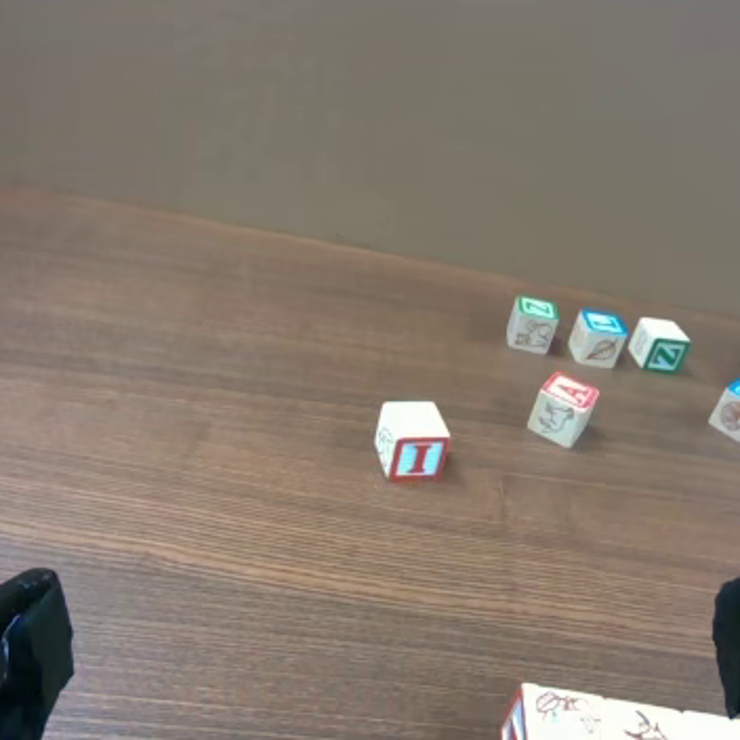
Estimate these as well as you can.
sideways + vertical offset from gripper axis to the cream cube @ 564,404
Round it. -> right by 0.09 meters / down by 0.13 meters
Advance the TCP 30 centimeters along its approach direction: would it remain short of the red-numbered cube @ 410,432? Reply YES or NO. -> NO
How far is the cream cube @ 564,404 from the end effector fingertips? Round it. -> 0.33 meters
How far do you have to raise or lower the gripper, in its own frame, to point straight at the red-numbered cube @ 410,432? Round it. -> down by 0.11 meters
